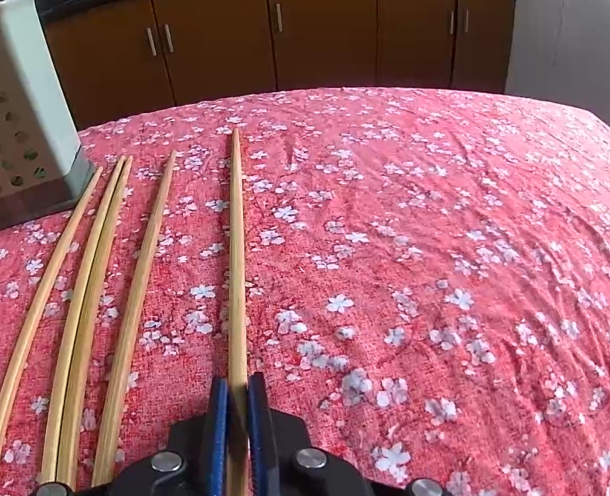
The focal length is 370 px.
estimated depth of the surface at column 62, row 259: 17 cm
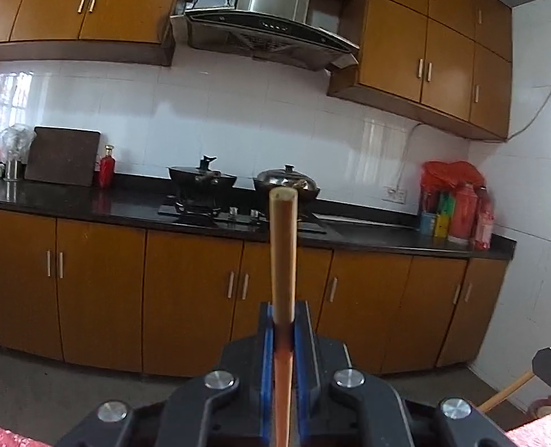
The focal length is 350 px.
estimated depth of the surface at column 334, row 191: 200 cm
